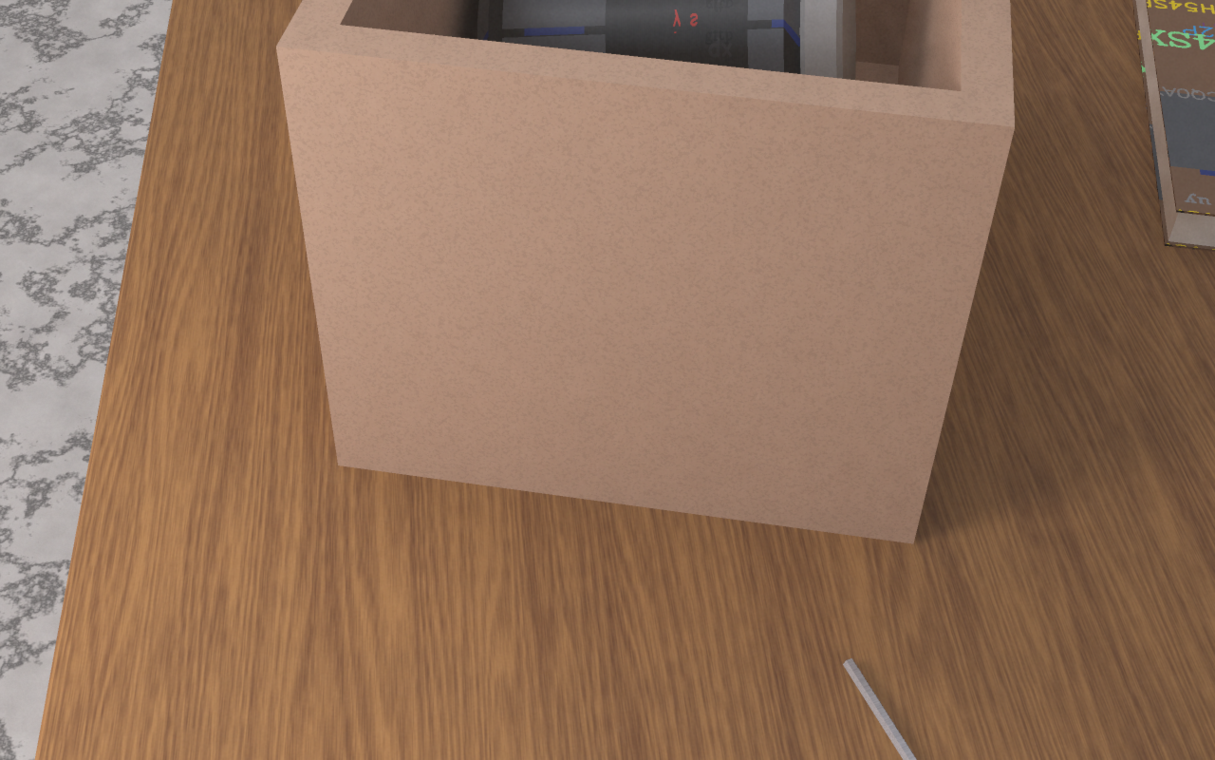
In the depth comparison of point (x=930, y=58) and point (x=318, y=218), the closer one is point (x=318, y=218).
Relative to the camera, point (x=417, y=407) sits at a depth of 0.524 m.
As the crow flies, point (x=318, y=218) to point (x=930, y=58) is 0.220 m.
